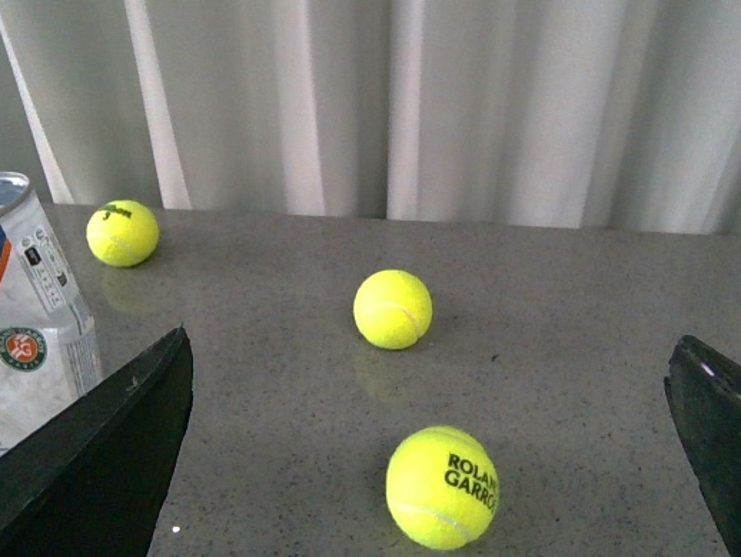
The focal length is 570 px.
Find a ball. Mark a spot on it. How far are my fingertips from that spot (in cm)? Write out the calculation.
Where the fingertips would meet: pixel (418, 348), depth ≈ 10.0 cm
Ball: pixel (442, 487), depth ≈ 31.1 cm
Ahead = object depth - fingertip depth = 31.1 - 10.0 = 21.1 cm
Right of the fingertips ≈ 3.0 cm
Down from the fingertips ≈ 12.4 cm
Distance = √(ahead² + right² + down²) = √(21.1² + 3.0² + 12.4²) = 24.7 cm
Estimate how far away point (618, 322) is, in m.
0.539
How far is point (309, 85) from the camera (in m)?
0.614
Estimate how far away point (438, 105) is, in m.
0.625
